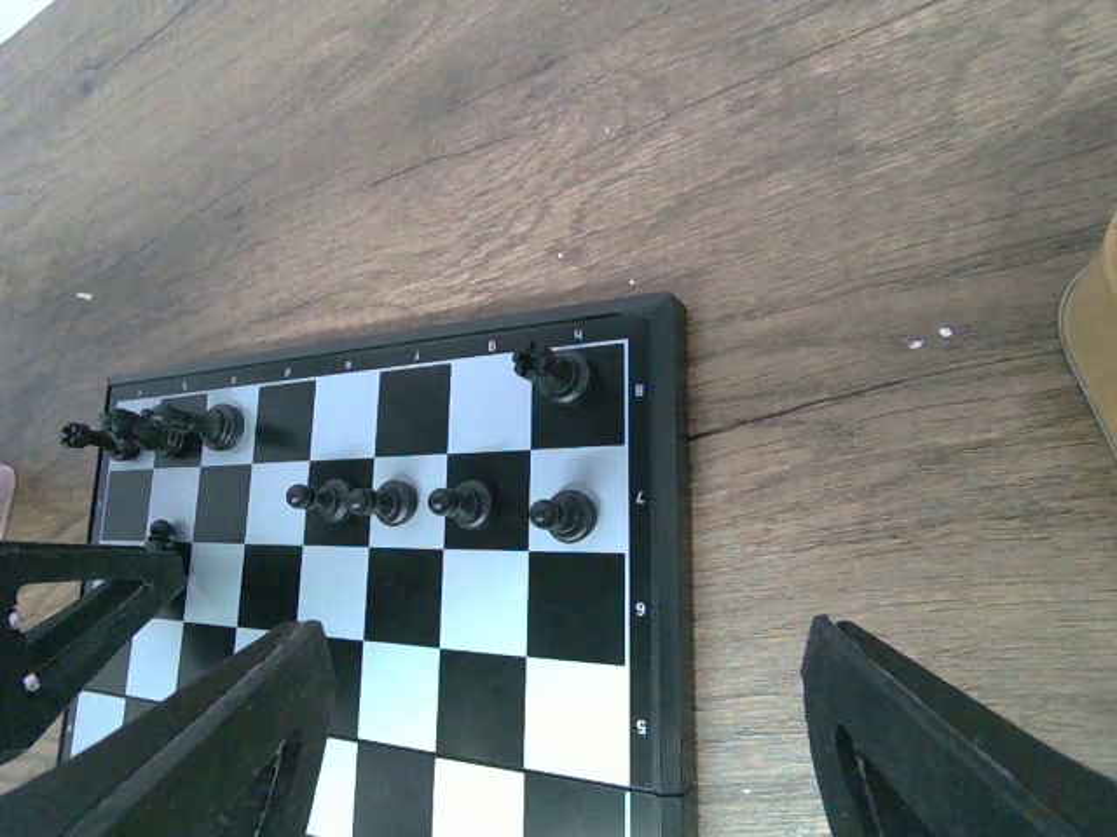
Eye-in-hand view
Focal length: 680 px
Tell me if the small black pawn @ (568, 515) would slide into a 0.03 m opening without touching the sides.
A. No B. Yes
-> B
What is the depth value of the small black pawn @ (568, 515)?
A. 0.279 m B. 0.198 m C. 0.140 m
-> B
